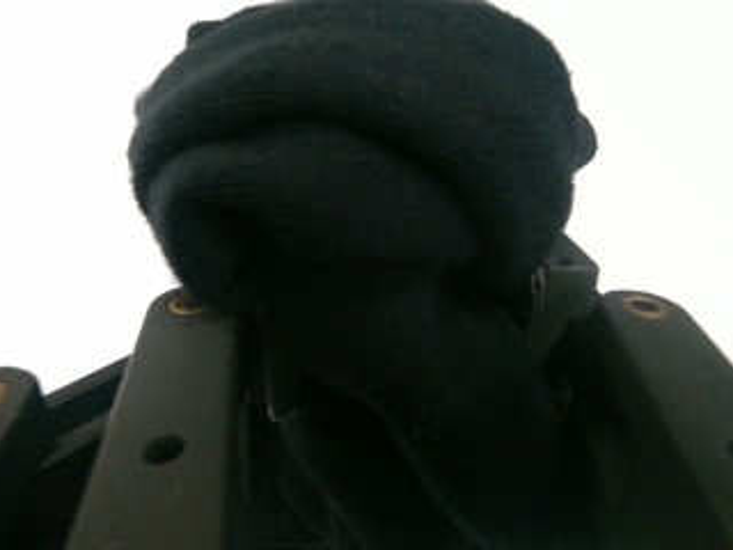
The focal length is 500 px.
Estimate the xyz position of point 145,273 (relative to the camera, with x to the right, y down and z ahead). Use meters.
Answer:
(-0.078, 0.000, 0.173)

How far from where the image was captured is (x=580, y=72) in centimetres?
25.0

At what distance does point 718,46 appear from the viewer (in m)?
0.282

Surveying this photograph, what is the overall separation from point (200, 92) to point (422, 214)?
3.4 centimetres

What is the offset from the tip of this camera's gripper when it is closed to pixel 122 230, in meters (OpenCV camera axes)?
(-0.090, -0.011, 0.068)

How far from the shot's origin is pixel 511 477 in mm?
74

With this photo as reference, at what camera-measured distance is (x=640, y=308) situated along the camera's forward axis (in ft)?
0.266

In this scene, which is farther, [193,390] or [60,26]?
[60,26]

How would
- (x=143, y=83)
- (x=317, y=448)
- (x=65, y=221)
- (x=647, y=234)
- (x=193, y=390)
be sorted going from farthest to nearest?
(x=647, y=234) > (x=143, y=83) > (x=65, y=221) > (x=317, y=448) > (x=193, y=390)

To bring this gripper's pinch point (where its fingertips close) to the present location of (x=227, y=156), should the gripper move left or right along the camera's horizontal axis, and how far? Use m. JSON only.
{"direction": "left", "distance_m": 0.021}

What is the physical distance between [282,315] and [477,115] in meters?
0.039

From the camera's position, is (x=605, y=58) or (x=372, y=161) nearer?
(x=372, y=161)

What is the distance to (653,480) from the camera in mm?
58

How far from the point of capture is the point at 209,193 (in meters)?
0.065

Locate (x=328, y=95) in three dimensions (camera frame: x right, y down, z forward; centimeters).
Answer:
(-0.5, -2.3, 6.2)

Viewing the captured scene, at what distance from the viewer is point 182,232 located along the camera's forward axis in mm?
70

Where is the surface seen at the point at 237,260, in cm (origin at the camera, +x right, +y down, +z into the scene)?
(-1.9, -0.2, 7.3)

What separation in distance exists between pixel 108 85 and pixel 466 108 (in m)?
0.176

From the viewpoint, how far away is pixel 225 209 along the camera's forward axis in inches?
2.64

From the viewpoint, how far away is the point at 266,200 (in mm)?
63

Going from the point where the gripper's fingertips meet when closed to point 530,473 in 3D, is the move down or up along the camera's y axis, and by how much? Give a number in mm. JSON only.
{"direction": "down", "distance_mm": 34}

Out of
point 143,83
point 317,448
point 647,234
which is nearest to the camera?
point 317,448

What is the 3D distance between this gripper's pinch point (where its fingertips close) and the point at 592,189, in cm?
16.4

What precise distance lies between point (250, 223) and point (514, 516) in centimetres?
5.9

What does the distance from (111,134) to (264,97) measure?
149mm

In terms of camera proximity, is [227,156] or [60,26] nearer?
[227,156]

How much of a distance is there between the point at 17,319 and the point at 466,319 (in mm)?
154
